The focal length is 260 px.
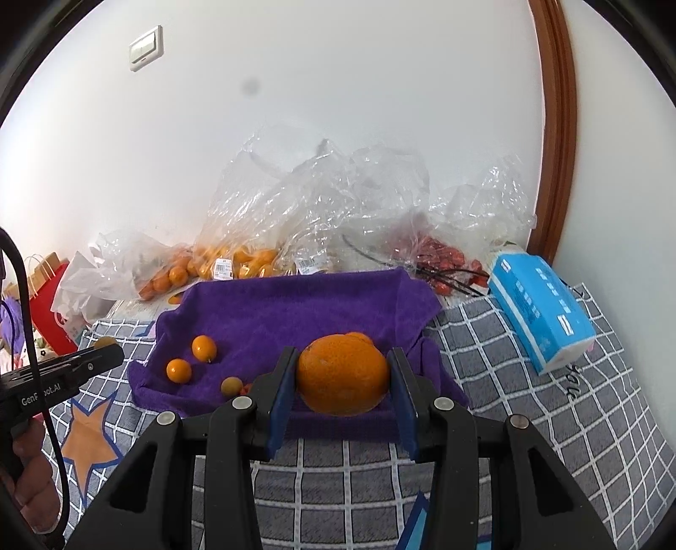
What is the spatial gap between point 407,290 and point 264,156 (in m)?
0.332

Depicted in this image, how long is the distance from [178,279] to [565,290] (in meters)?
0.634

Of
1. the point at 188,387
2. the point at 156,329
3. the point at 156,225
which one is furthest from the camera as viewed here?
the point at 156,225

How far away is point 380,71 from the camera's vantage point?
1.032 feet

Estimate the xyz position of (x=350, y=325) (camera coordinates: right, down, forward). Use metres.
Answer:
(0.009, 0.046, 0.325)

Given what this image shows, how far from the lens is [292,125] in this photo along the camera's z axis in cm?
37.4

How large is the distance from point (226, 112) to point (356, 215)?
12.17 inches

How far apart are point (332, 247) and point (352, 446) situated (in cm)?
25.5

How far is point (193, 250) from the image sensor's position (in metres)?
0.447

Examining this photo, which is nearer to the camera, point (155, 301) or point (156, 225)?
point (155, 301)

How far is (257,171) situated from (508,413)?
44.0 centimetres

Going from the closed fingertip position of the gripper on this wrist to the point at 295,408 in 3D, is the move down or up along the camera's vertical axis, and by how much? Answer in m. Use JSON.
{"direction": "down", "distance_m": 0.086}

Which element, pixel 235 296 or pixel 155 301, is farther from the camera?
pixel 155 301

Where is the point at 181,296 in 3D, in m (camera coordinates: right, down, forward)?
(-0.298, 0.016, 0.415)

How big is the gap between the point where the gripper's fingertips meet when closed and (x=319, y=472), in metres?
0.143

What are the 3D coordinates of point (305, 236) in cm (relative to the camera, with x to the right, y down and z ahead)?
(-5.5, -7.6, 37.5)

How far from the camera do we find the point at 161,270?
42.7 cm

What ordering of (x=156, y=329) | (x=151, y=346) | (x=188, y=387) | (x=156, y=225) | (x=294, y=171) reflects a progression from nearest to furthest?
(x=188, y=387) → (x=156, y=329) → (x=151, y=346) → (x=294, y=171) → (x=156, y=225)

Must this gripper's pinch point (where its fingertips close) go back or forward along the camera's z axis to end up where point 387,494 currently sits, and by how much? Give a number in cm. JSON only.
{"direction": "forward", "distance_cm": 3.5}

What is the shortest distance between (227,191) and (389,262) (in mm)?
284

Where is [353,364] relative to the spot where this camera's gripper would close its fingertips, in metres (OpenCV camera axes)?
(0.003, -0.006, -0.029)

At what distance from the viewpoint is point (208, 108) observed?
0.339m

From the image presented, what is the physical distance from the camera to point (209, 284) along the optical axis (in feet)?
1.223

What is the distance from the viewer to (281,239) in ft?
1.391

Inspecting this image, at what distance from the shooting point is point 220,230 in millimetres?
411

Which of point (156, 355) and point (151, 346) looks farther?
point (151, 346)

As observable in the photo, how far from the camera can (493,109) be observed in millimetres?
335
